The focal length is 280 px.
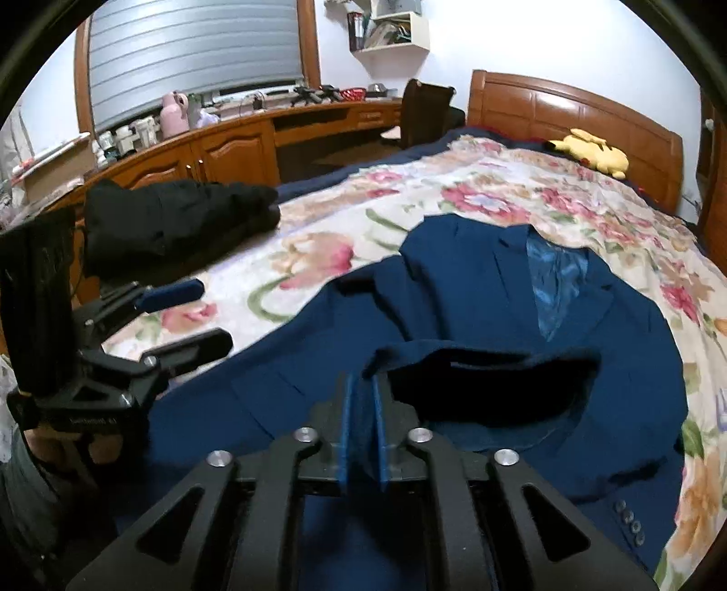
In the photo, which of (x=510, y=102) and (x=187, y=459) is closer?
(x=187, y=459)

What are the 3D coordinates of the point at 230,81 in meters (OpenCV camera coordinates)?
(-0.813, -1.289, 1.182)

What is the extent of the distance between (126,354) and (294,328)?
8.50 inches

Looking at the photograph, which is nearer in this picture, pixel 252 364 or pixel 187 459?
pixel 187 459

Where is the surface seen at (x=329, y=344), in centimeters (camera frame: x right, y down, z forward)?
(-3.6, 4.1, 26.9)

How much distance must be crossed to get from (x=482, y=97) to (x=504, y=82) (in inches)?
6.84

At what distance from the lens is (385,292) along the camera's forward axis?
11.55 inches

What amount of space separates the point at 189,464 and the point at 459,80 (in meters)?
2.00

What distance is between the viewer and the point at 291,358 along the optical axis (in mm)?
257

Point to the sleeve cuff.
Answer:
[436, 359]

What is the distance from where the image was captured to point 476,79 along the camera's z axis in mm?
1231

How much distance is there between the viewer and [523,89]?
1.10m

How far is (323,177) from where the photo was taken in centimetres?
81.9

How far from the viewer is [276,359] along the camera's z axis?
0.26 metres

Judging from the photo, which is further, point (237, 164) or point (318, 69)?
point (318, 69)

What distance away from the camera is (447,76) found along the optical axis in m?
1.35

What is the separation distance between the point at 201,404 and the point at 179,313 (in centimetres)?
16.5

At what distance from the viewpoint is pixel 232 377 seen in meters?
0.23
